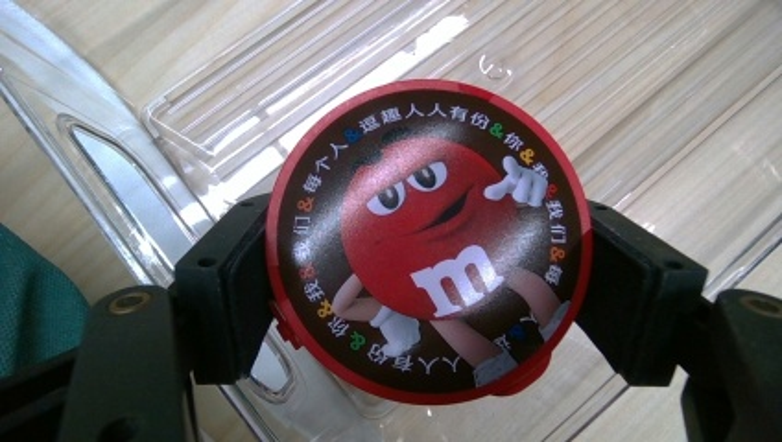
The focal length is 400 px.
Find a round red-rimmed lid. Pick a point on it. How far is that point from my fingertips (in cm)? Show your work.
Where the fingertips would meet: pixel (426, 228), depth ≈ 11.2 cm
Round red-rimmed lid: pixel (430, 232), depth ≈ 8.2 cm
Ahead = object depth - fingertip depth = 8.2 - 11.2 = -3.0 cm
Right of the fingertips ≈ -0.2 cm
Down from the fingertips ≈ 0.0 cm
Straight-line distance = √(ahead² + right² + down²) = √((-3.0)² + (-0.2)² + 0.0²) = 3.0 cm
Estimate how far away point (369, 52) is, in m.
0.168
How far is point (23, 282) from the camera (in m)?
0.113
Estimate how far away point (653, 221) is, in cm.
16.5
